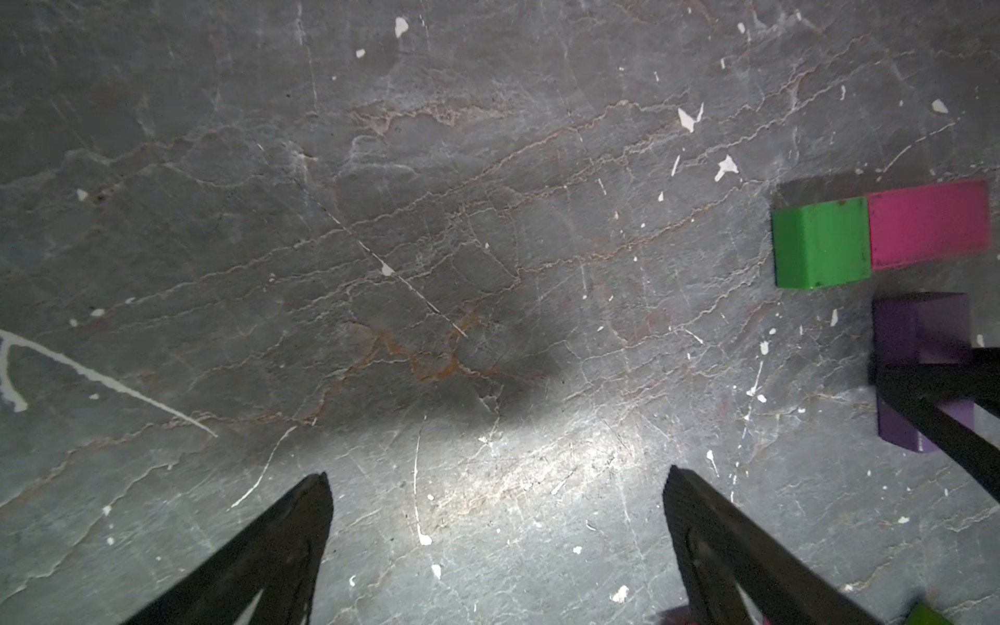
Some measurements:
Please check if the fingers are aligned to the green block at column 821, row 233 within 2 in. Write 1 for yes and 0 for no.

0

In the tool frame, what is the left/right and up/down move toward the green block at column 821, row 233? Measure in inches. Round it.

5 in right / 2 in up

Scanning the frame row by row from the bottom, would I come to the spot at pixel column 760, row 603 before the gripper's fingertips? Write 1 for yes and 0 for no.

1

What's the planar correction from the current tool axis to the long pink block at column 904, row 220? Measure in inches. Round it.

6 in right / 2 in up

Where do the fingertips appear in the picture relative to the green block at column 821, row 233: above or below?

below

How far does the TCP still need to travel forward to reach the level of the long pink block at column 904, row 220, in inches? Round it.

~3 in

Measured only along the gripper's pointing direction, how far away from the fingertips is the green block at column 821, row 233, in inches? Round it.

~3 in

